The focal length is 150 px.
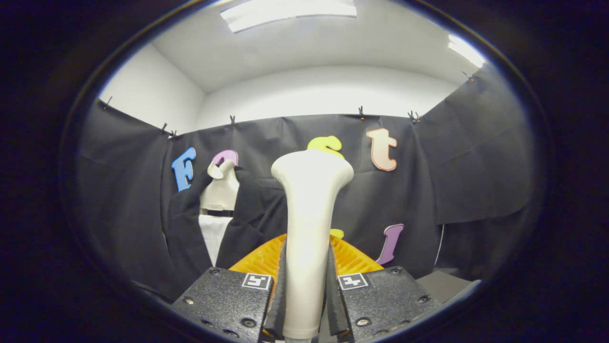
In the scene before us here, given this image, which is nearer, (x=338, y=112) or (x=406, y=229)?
(x=406, y=229)

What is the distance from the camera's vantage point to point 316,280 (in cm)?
8.1

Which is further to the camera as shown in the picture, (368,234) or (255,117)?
(255,117)

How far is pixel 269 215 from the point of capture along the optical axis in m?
0.275

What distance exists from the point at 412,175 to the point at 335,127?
0.527 metres

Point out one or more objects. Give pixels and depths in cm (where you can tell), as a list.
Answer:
- cream-white garment steamer (309, 209): 11.6 cm
- white shirt (213, 238): 24.4 cm
- thin white cord (439, 245)
- black jacket (247, 214): 26.3 cm
- mannequin torso (221, 188): 30.0 cm

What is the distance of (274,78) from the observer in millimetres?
1045

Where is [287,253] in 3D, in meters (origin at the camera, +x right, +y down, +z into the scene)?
(-0.016, 0.068, 0.099)

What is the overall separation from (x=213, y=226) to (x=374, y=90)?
121.6 centimetres

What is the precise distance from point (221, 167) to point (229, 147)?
0.550 meters

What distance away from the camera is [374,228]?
65.0 centimetres

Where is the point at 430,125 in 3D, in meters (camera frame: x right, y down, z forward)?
(0.677, -0.308, 0.601)

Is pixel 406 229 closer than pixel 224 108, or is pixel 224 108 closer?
pixel 406 229

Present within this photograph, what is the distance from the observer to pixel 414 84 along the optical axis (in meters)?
0.836

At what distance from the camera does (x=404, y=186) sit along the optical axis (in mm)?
689

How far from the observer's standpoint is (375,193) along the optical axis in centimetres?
68.4

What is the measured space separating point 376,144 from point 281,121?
21.76 inches

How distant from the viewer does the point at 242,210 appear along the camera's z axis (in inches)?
10.41
